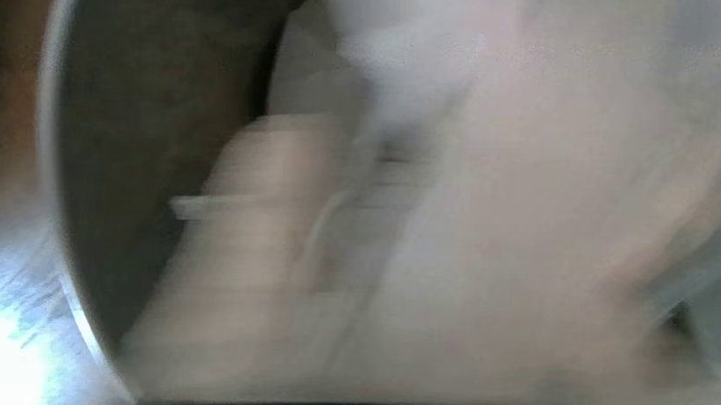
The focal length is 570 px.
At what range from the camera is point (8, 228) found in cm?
56.3

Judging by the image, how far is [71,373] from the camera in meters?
0.597

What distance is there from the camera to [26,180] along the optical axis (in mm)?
544

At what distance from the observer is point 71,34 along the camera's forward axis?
133mm

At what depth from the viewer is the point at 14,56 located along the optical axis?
0.505m

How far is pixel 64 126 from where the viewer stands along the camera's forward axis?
14.0cm

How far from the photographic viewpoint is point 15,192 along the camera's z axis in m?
0.551

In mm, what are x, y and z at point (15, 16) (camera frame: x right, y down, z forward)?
(-314, -169, 493)

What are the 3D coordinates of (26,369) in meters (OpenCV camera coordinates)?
(-0.359, 0.179, 0.604)

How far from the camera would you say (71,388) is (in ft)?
1.979

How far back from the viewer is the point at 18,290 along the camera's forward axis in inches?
22.82
